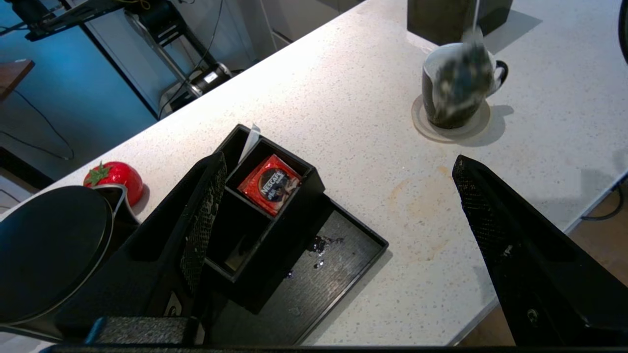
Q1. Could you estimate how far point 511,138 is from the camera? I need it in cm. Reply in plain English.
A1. Estimated at 44.9 cm.

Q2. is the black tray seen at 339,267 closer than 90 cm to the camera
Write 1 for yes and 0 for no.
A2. 1

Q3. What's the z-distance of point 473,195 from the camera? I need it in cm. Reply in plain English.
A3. Looks like 11.1 cm.

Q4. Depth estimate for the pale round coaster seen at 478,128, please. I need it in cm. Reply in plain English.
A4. 46.6 cm, roughly.

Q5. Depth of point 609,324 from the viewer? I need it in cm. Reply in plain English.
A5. Roughly 6.3 cm.

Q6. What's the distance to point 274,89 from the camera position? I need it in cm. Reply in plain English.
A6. 60.4 cm or so.

